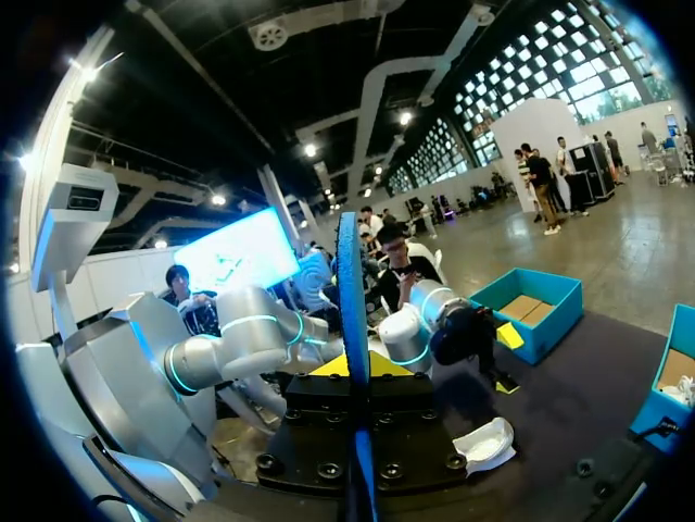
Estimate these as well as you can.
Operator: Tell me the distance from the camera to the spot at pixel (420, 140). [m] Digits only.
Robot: 6.60
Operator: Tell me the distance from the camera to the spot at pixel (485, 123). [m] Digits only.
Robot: 5.04
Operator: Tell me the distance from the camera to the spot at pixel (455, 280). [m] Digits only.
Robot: 3.41
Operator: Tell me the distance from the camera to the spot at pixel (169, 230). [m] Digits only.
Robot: 4.26
